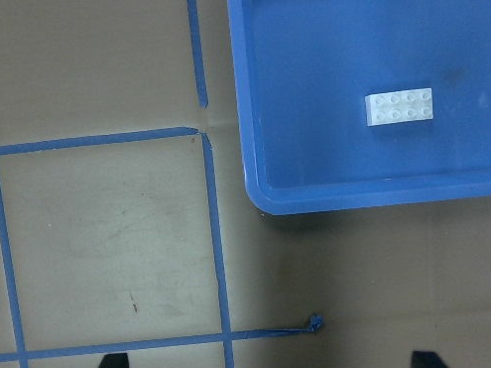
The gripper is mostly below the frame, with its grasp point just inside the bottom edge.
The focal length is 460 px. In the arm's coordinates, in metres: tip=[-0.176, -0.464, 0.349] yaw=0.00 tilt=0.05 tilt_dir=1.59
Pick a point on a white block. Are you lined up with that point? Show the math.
White block: pixel (409, 105)
Spot straight below the gripper: (250, 221)
Error right in the image ≈ 0.168 m
Error up in the image ≈ 0.123 m
Image right, in the arm's axes = (cos(yaw), sin(yaw)) = (cos(0.00), sin(0.00)) = (1.000, 0.000)
Image up, in the arm's axes = (-sin(yaw), cos(yaw)) = (0.000, 1.000)
Move = error right · image right + error up · image up = 0.168 · (1.000, 0.000) + 0.123 · (0.000, 1.000) = (0.168, 0.123) m
Target = tip + move = (-0.176, -0.464) + (0.168, 0.123) = (-0.008, -0.341) m
Length of the move = √(0.168² + 0.123²) = 0.208 m
Lined up (within 0.02 m)? 0.208 ≥ 0.02, so no
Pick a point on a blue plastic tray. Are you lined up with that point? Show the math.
Blue plastic tray: pixel (334, 29)
Spot straight below the gripper: (250, 221)
Error right in the image ≈ 0.093 m
Error up in the image ≈ 0.208 m
Image right, in the arm's axes = (cos(yaw), sin(yaw)) = (cos(0.00), sin(0.00)) = (1.000, 0.000)
Image up, in the arm's axes = (-sin(yaw), cos(yaw)) = (0.000, 1.000)
Move = error right · image right + error up · image up = 0.093 · (1.000, 0.000) + 0.208 · (0.000, 1.000) = (0.093, 0.208) m
Target = tip + move = (-0.176, -0.464) + (0.093, 0.208) = (-0.083, -0.256) m
Length of the move = √(0.093² + 0.208²) = 0.228 m
Lined up (within 0.02 m)? 0.228 ≥ 0.02, so no
